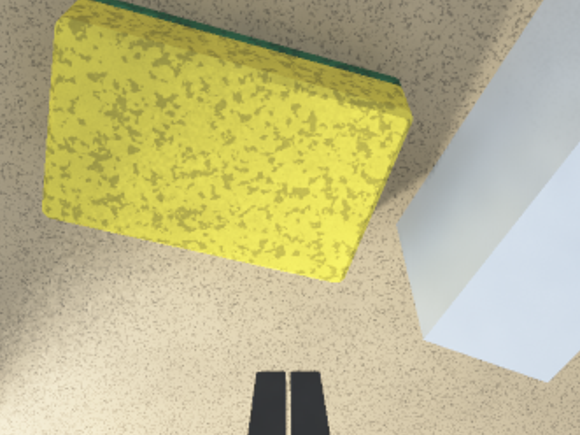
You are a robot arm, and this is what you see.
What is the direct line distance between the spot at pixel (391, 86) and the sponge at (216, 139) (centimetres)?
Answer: 6 centimetres
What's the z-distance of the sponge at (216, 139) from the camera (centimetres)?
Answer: 20 centimetres
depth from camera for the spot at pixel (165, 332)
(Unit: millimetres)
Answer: 283 millimetres
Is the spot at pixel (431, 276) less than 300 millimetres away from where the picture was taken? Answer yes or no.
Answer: yes
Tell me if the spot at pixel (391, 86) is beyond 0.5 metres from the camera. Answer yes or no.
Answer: no
